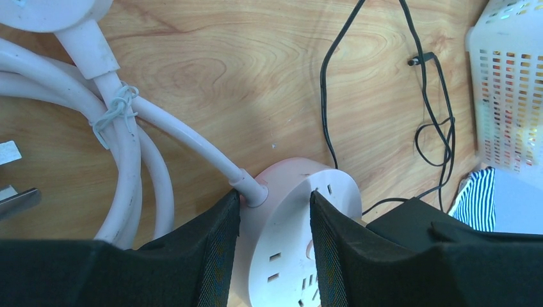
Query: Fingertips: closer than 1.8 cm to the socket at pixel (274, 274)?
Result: No
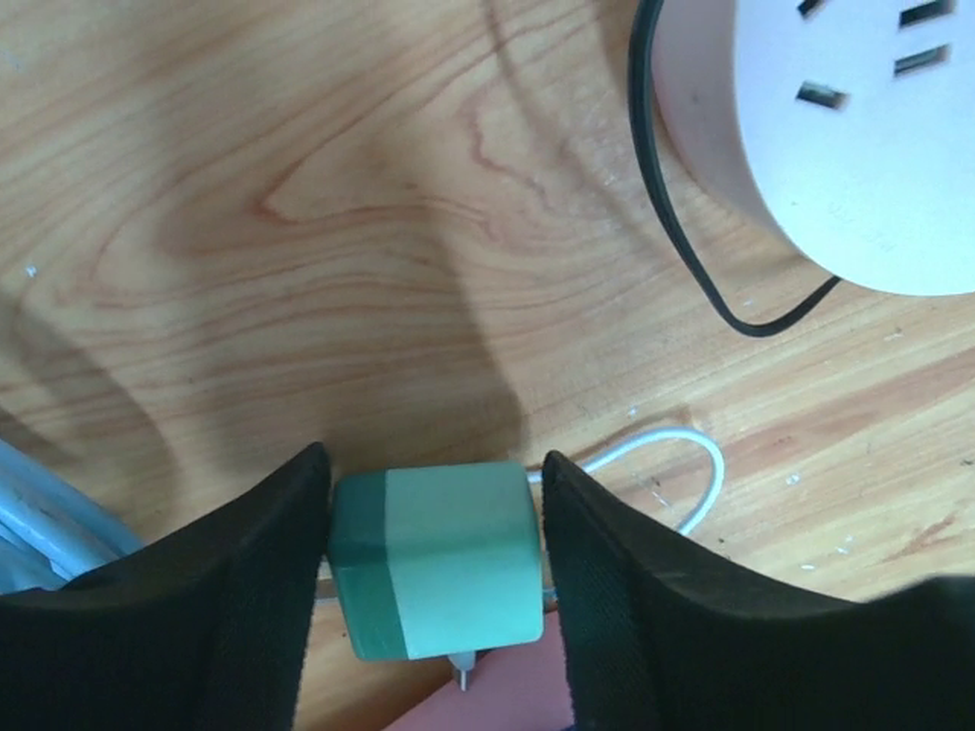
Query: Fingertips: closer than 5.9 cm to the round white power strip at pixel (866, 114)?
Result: No
